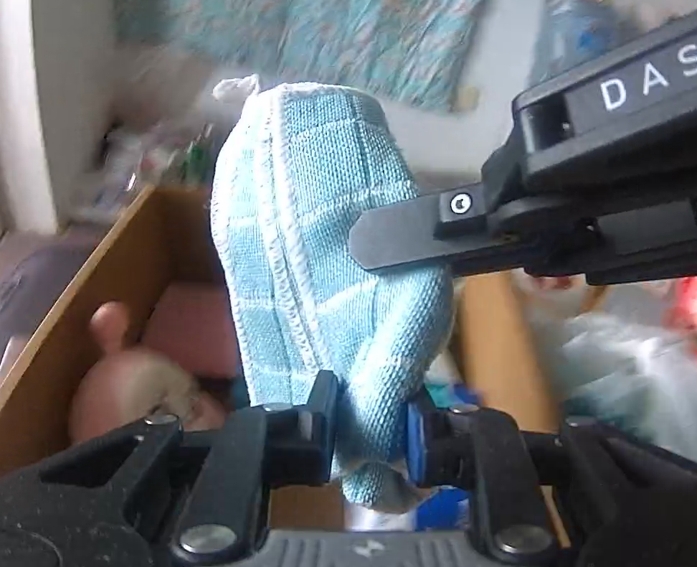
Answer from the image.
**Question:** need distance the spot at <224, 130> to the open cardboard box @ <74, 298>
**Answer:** Around 164 centimeters.

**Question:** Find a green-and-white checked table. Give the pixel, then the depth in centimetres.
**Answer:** There isn't a green-and-white checked table in this view.

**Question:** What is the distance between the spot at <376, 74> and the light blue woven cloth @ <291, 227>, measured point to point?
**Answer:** Around 174 centimeters.

